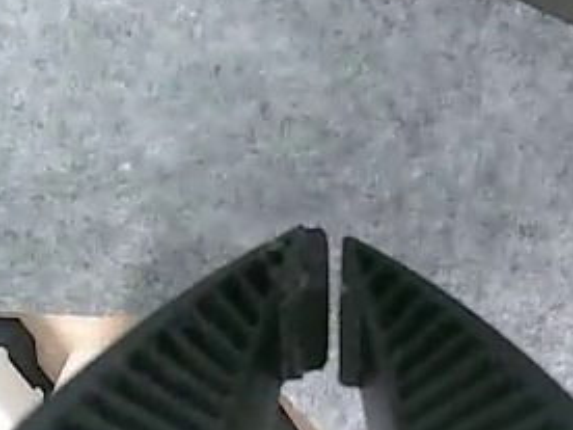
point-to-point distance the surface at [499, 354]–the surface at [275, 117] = 129 millimetres
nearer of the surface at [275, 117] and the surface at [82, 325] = The surface at [275, 117]
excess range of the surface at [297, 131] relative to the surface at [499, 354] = 121 millimetres
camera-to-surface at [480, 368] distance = 105 millimetres
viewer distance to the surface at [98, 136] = 232 millimetres
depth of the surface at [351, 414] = 265 millimetres
